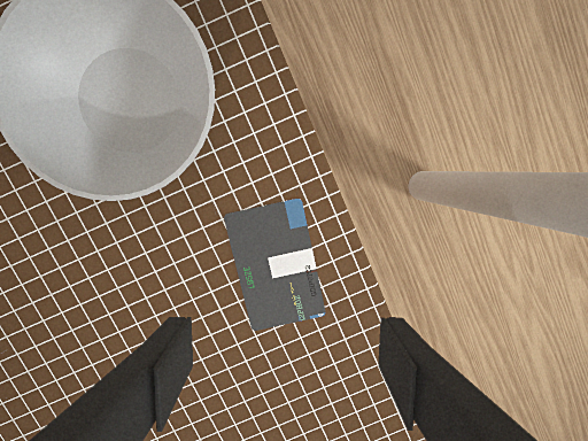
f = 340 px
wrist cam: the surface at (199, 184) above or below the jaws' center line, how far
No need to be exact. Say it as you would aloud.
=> five centimetres up
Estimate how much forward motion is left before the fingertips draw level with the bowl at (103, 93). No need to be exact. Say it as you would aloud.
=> eleven centimetres
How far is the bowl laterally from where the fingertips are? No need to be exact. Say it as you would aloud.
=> eleven centimetres left
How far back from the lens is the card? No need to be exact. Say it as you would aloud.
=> twenty-three centimetres
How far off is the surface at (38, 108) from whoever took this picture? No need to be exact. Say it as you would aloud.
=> twenty centimetres
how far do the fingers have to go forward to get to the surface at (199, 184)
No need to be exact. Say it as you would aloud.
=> eleven centimetres
